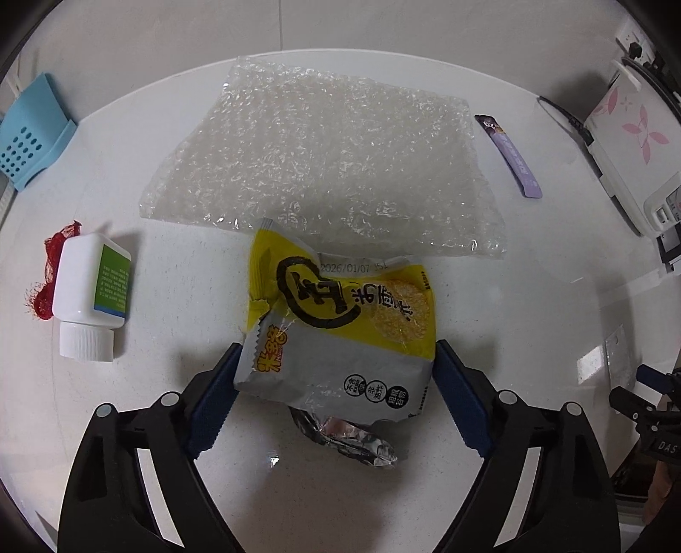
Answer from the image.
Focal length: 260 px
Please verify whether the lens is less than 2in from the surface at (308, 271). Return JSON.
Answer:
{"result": false}
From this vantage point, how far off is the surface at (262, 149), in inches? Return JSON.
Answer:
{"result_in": 6.3}
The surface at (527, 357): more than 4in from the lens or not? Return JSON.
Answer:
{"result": true}
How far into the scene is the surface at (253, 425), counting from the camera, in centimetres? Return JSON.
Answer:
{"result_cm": 10.9}
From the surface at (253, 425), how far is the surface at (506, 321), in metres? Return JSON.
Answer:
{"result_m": 0.153}
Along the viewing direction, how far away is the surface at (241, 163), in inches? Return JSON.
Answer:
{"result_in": 6.1}
